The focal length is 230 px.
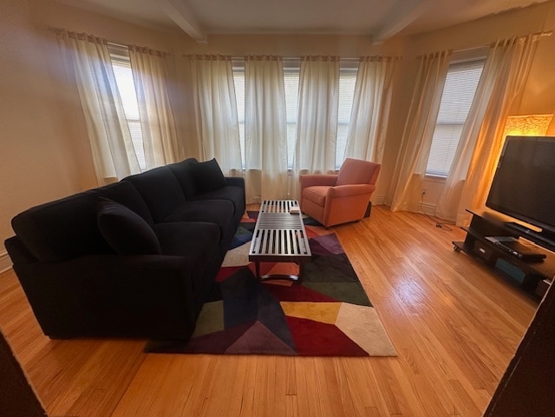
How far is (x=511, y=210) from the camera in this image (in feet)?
7.12

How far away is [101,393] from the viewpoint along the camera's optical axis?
1.17 m

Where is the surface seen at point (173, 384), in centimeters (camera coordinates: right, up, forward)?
(-56, -94, 122)

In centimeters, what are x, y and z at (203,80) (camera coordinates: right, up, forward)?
(-115, 199, 354)

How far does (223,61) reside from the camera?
136 inches

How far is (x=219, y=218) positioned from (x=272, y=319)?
3.41 feet

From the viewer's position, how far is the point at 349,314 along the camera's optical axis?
5.51ft

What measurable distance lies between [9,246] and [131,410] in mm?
1094

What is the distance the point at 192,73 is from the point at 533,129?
168 inches

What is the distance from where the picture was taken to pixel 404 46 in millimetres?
3422

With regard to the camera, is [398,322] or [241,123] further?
[241,123]

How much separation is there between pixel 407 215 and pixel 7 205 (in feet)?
16.0

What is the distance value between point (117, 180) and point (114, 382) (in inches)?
108

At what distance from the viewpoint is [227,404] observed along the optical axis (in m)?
1.13

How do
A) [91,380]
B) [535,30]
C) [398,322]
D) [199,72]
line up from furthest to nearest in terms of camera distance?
[199,72], [535,30], [398,322], [91,380]

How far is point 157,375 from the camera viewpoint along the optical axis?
1.25 metres

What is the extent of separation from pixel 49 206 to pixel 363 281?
2.30 meters

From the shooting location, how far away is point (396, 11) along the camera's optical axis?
8.82ft

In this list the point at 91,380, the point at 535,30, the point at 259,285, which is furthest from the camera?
the point at 535,30

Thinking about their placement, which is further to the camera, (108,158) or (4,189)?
(108,158)

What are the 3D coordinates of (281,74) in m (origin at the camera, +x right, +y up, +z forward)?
(0.06, 2.04, 3.47)

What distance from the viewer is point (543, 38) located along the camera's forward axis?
2451 millimetres

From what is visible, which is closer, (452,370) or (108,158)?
(452,370)
